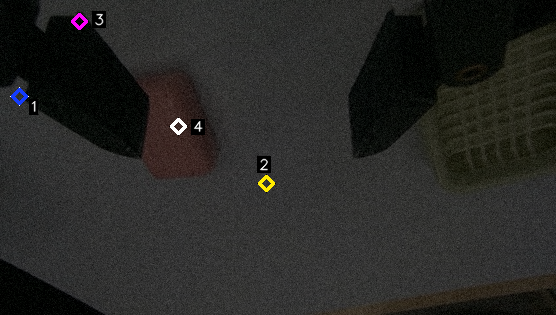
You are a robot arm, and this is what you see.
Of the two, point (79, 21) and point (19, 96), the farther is point (19, 96).
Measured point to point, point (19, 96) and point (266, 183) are twenty-one centimetres apart.
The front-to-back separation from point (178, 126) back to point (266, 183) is six centimetres.
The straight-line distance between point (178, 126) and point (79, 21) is twelve centimetres.
